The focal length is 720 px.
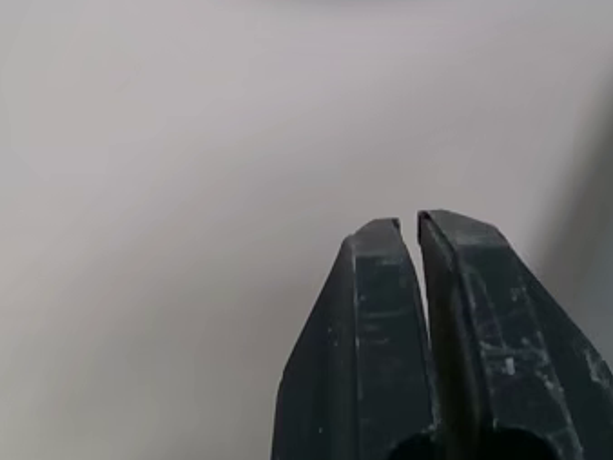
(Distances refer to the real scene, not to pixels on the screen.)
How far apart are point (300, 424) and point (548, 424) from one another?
2.2cm

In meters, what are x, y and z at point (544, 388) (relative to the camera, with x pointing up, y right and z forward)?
(-0.014, 0.022, 0.066)

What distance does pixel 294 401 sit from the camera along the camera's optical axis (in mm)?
68

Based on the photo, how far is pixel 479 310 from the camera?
0.074 m

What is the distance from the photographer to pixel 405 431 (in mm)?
62

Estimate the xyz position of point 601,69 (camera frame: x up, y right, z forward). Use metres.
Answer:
(0.044, 0.082, 0.191)

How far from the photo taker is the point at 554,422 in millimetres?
63

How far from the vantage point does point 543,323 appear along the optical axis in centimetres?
7.3

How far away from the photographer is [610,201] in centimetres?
17.0

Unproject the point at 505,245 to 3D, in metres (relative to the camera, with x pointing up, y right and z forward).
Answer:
(-0.002, 0.023, 0.084)

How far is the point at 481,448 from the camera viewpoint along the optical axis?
0.213 feet

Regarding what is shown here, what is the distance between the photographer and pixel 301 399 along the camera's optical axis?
0.222 feet

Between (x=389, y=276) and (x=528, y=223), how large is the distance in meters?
0.108

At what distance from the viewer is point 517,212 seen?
17.8 centimetres

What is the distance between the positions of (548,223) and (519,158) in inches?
0.83
